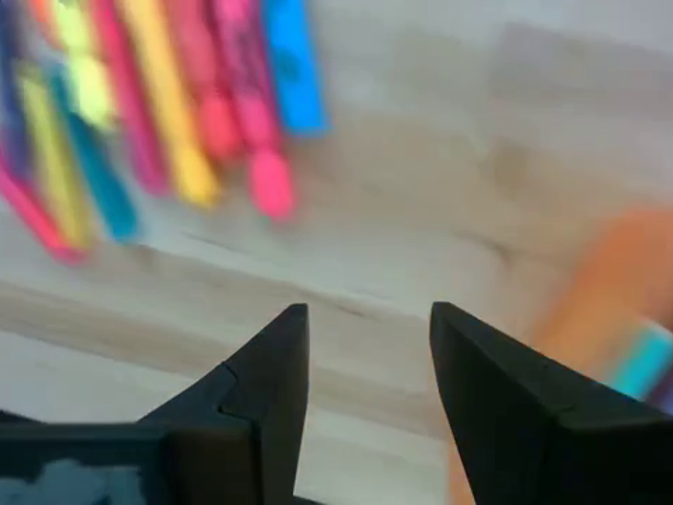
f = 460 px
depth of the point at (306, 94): 181 millimetres
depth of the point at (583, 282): 205 millimetres
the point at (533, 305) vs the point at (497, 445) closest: the point at (497, 445)
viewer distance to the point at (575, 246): 200 millimetres
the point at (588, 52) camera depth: 174 millimetres
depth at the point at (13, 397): 287 millimetres
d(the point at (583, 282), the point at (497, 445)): 153 millimetres
